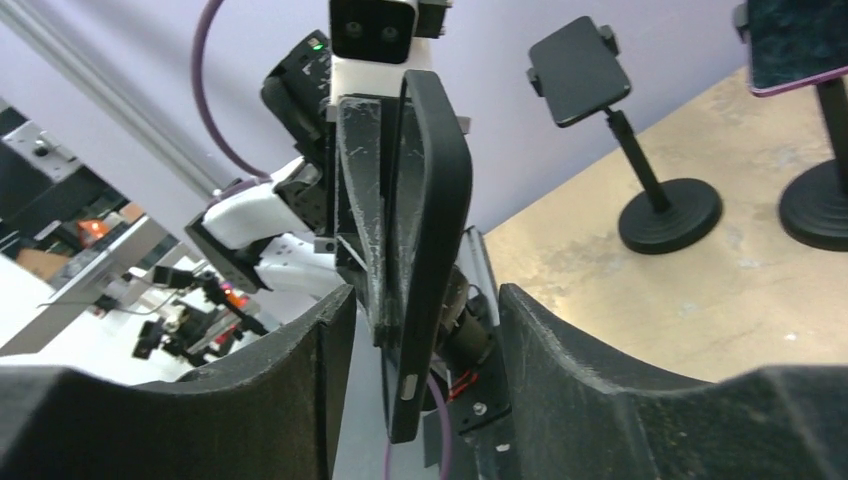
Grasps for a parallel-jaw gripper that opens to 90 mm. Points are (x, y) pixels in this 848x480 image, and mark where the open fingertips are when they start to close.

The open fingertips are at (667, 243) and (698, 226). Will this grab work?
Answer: No

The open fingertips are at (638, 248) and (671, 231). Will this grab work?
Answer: No

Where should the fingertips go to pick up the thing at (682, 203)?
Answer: [[605, 143], [641, 124]]

